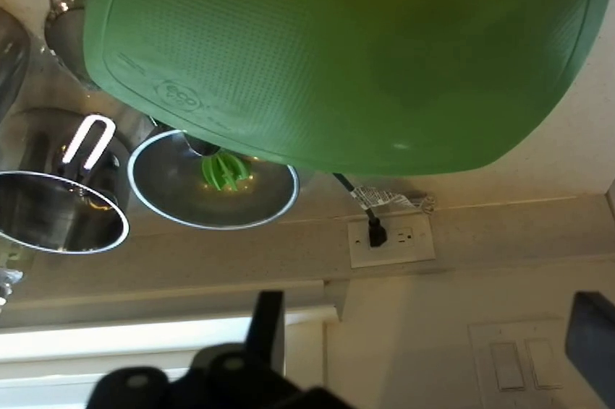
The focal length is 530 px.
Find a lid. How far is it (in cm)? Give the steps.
Position in the image: (350, 83)
Edge pixels: (96, 82), (572, 82)
Apparent size = 572 - 96 = 476 px
True size ≈ 26.2 cm
Distance = focal length · true size / apparent size = 530 · 26.2 / 476 = 29.2 cm
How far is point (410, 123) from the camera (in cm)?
30.7
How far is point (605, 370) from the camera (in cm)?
13.9
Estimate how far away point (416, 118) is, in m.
0.302
